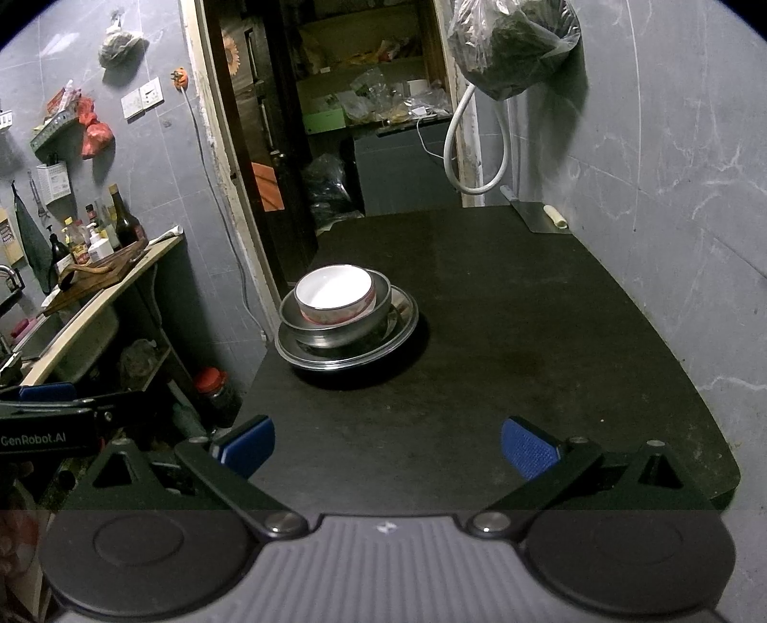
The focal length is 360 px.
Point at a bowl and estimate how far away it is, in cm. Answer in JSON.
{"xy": [331, 295], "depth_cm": 36.7}
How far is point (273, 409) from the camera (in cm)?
34.1
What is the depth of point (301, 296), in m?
0.37
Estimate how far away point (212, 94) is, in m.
0.79
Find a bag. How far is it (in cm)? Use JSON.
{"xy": [507, 46], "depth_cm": 38.5}
